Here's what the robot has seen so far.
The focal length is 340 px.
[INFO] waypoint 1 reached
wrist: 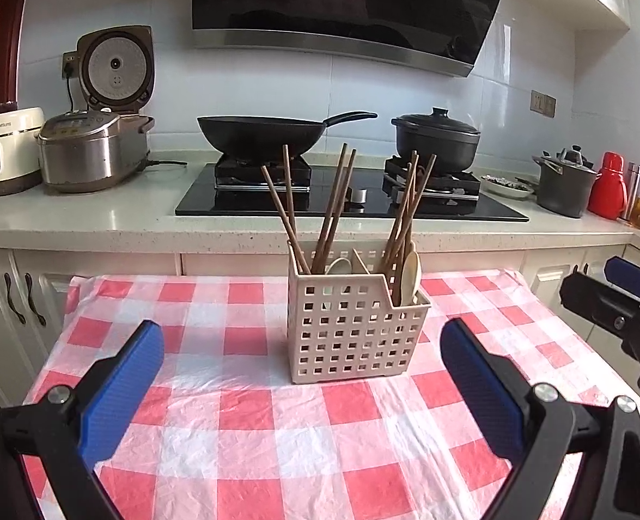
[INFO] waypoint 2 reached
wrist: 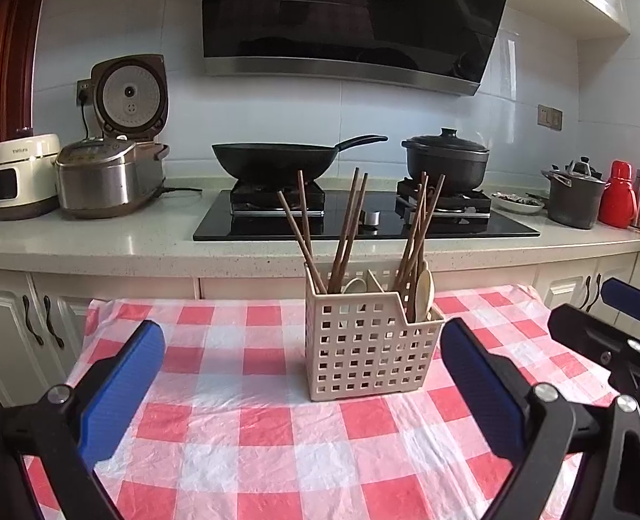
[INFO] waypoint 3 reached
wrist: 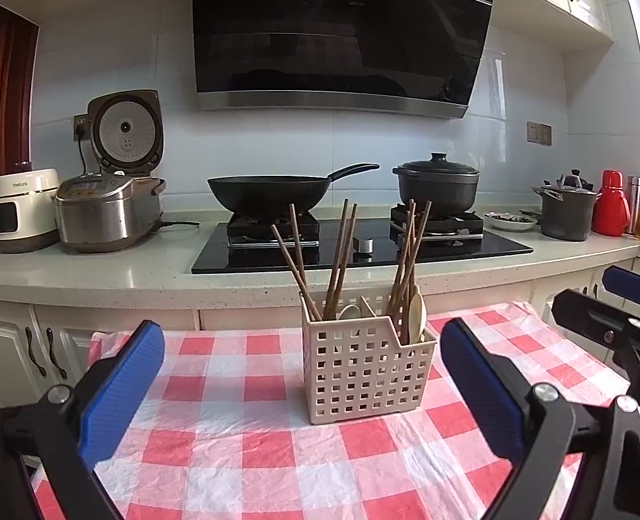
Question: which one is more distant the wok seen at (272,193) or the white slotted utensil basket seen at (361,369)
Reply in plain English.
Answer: Comparing the white slotted utensil basket seen at (361,369) and the wok seen at (272,193), the more distant object is the wok.

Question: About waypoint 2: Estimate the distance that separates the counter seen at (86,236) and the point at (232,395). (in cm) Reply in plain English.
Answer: The distance separating the counter seen at (86,236) and the point at (232,395) is roughly 47.2 centimeters.

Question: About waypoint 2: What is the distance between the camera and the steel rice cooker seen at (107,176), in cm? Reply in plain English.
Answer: Measured from the camera, the steel rice cooker seen at (107,176) is 63.6 centimeters away.

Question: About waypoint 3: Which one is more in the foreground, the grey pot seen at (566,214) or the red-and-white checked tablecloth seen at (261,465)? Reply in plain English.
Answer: In the depth comparison of the grey pot seen at (566,214) and the red-and-white checked tablecloth seen at (261,465), the closer one is the red-and-white checked tablecloth.

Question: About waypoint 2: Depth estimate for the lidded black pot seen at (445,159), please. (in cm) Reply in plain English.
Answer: The lidded black pot seen at (445,159) sits 75.6 centimeters from the camera.

